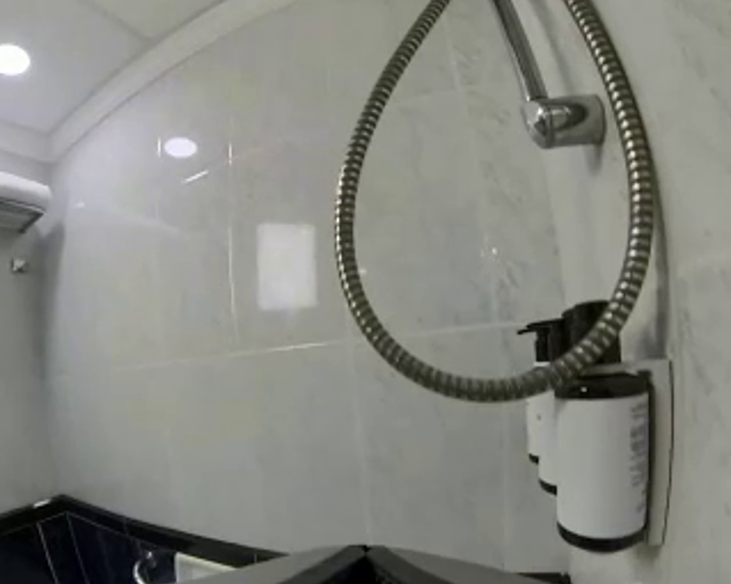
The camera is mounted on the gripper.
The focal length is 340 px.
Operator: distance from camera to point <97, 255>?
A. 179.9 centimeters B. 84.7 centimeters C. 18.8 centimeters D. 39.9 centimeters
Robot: B
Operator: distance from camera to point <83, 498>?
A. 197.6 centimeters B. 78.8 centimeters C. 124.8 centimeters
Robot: B
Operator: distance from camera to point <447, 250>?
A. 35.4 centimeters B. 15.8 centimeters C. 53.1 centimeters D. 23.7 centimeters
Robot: C
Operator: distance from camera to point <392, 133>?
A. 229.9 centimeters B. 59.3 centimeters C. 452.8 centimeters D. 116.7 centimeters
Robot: B
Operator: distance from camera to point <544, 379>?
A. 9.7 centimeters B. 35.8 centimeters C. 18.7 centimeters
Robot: C
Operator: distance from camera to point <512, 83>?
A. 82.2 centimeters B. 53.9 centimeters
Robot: B
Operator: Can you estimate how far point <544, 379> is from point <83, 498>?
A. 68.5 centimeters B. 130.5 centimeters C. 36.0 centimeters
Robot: B
